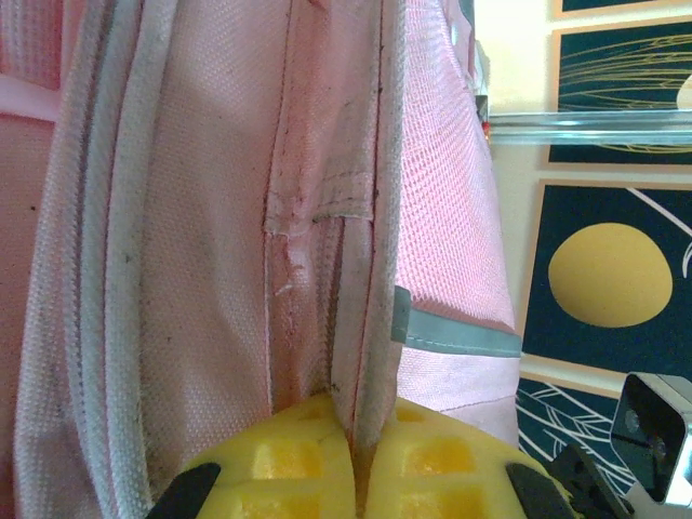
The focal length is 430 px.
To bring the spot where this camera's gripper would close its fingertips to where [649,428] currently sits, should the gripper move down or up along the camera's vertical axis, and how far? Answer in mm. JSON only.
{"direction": "down", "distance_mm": 38}

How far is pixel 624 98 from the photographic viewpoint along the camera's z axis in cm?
67.6

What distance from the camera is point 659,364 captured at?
66.5 centimetres

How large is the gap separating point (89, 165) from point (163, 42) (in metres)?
0.027

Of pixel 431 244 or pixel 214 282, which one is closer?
pixel 214 282

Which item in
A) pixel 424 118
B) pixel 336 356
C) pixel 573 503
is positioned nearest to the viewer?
pixel 336 356

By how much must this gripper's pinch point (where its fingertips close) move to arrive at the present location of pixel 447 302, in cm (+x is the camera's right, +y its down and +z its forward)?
(2.7, -2.3, 2.4)

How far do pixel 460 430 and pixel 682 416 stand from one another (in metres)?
0.149

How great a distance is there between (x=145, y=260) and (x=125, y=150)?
0.020 m

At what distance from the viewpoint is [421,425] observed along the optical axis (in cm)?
7.6

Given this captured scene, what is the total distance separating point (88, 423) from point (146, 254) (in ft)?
0.101

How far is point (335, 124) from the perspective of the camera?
3.39 inches

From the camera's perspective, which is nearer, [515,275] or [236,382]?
[236,382]

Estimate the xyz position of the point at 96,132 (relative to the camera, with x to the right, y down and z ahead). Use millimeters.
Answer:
(-42, -22, 73)

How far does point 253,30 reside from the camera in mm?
94

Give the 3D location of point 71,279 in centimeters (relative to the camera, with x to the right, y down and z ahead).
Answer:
(-4.6, 0.3, 7.2)

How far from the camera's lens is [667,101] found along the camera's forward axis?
0.661 meters

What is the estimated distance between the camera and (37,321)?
0.073 metres

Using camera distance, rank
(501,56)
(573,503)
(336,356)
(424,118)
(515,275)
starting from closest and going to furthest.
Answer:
(336,356) < (424,118) < (573,503) < (501,56) < (515,275)

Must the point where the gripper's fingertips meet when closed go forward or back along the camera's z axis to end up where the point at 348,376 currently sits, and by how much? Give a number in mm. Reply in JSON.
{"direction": "back", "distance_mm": 20}

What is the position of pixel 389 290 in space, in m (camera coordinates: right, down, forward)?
(0.008, 0.005, 0.072)

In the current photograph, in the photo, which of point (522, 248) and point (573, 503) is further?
point (522, 248)

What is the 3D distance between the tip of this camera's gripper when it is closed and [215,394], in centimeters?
2.9

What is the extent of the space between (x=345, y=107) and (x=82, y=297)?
0.193 feet

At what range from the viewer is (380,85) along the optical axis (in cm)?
7.6

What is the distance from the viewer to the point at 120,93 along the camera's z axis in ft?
0.242

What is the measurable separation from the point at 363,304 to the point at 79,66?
2.47 inches
